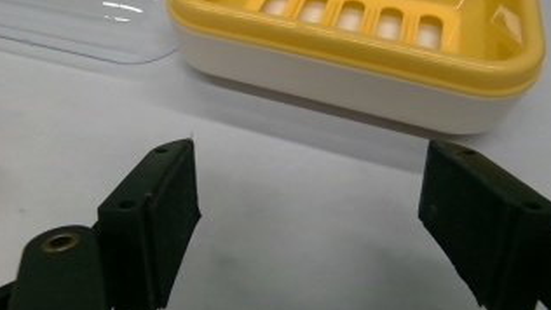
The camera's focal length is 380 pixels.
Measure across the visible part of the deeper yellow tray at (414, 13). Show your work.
Physical size ≈ 12.0 cm
Opposite edges: (180, 37), (543, 37)
Size in pixels = 543 − 180 = 363 px
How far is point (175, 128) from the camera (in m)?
0.14
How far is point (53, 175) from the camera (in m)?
0.13
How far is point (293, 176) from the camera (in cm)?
13.1
